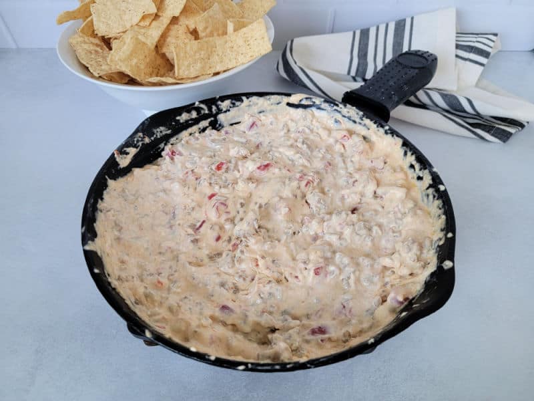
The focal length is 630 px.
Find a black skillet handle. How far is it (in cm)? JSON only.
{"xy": [394, 83], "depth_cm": 63.4}
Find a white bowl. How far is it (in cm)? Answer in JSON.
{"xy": [151, 93], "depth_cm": 62.4}
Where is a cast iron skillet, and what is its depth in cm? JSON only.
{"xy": [362, 98], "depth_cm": 63.0}
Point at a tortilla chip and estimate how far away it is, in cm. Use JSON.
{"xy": [221, 51], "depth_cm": 64.1}
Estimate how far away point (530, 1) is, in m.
0.78
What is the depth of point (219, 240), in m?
0.56
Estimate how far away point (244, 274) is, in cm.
53.3
